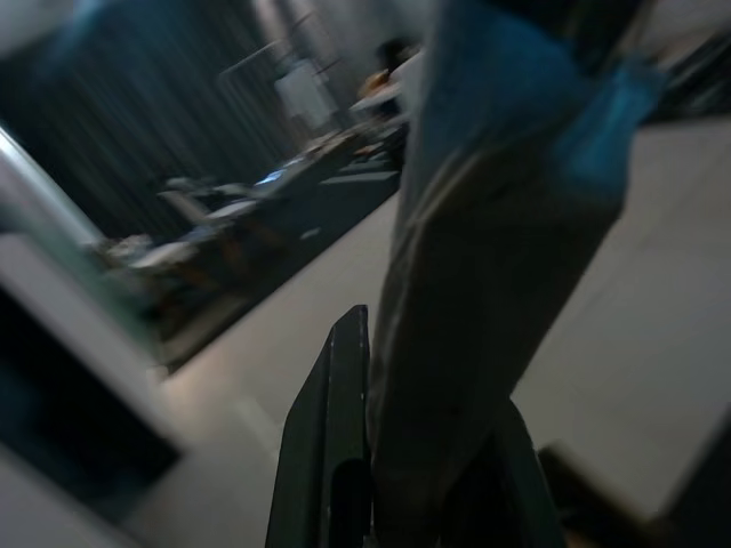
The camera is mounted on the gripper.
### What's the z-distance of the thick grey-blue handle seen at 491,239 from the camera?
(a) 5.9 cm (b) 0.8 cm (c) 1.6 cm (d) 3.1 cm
(a) 5.9 cm

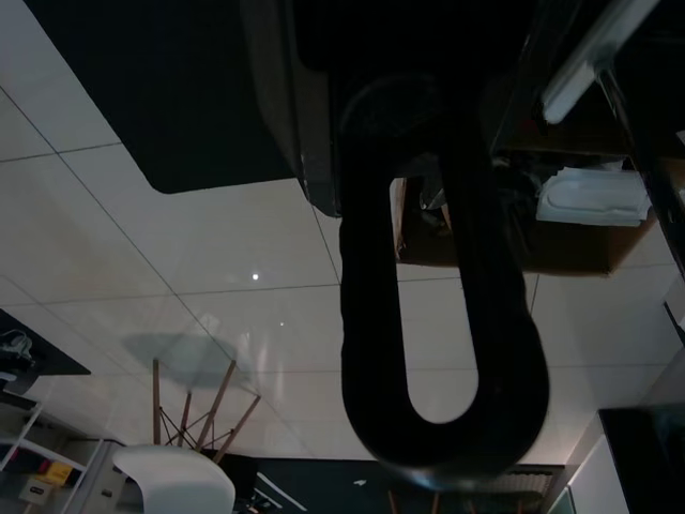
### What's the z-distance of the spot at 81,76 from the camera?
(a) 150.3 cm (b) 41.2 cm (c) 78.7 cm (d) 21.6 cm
(c) 78.7 cm

